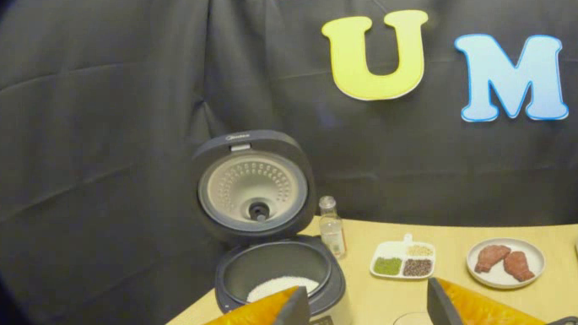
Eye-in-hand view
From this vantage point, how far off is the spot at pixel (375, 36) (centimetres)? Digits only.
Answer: 77.3
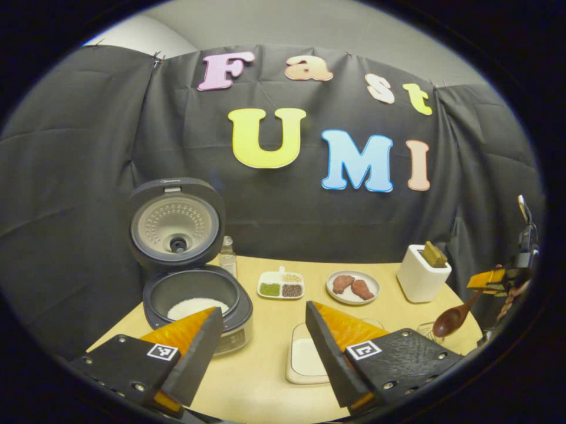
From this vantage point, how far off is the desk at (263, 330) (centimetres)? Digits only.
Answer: 43.6
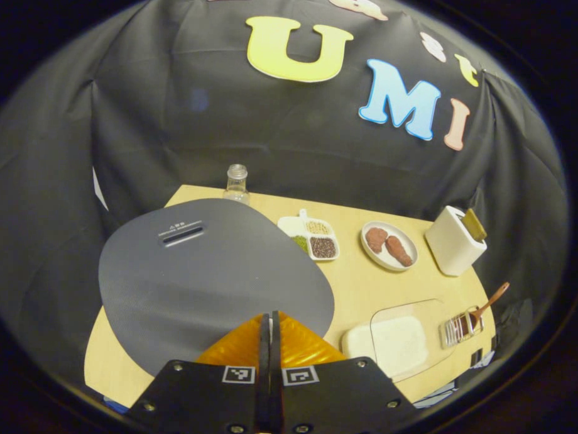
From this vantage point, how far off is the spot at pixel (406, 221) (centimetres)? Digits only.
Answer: 77.7
